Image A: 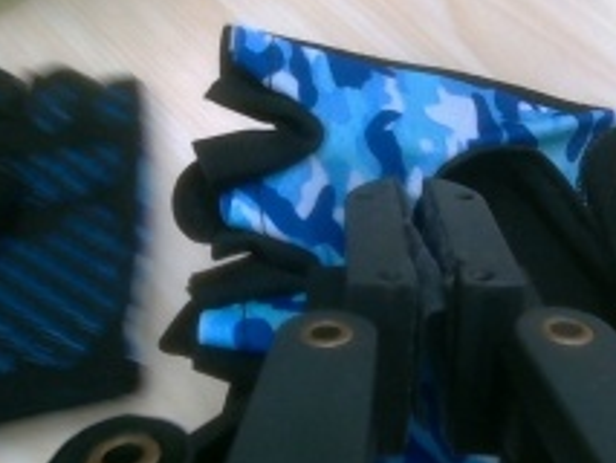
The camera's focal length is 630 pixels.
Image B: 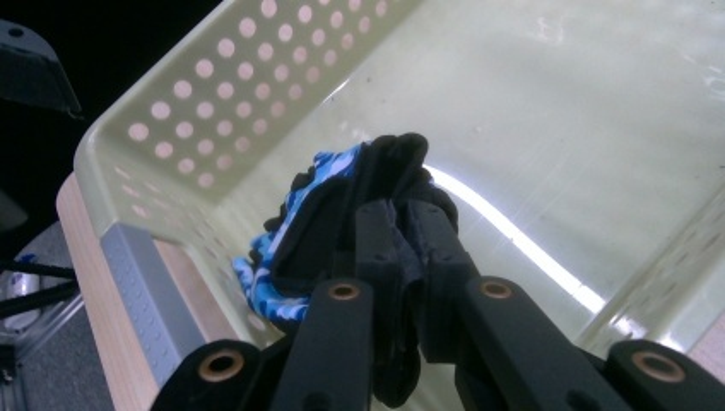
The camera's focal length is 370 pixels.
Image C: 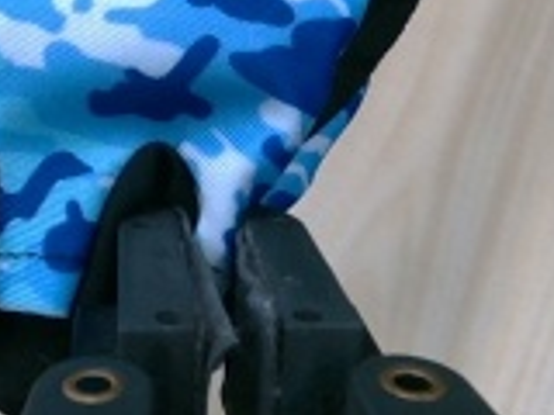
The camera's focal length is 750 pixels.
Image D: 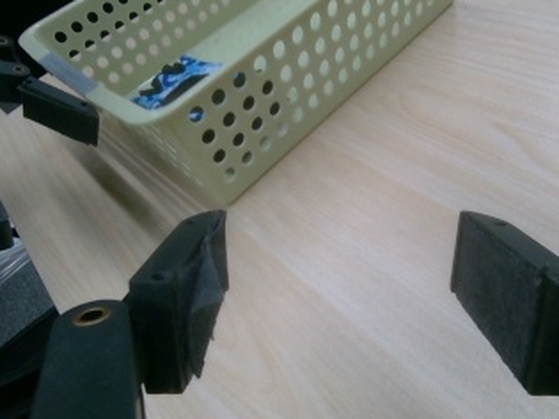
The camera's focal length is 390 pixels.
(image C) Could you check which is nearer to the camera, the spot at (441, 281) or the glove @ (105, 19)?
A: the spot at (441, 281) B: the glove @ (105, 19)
B: the glove @ (105, 19)

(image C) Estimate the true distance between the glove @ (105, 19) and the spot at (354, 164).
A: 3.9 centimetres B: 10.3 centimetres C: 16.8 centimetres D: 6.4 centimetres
C: 16.8 centimetres

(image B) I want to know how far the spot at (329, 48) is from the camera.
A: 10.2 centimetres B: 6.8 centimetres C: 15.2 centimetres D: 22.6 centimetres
D: 22.6 centimetres

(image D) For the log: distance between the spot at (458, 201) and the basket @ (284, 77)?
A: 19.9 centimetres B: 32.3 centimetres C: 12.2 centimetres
C: 12.2 centimetres

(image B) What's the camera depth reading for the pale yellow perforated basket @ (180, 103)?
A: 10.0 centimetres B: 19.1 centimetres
B: 19.1 centimetres

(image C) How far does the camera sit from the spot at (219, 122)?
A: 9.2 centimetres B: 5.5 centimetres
A: 9.2 centimetres

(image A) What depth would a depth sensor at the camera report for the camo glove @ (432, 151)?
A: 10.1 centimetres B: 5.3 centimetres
A: 10.1 centimetres

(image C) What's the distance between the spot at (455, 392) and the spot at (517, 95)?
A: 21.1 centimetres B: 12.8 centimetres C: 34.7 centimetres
A: 21.1 centimetres

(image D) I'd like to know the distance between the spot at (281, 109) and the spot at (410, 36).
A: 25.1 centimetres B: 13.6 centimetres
B: 13.6 centimetres

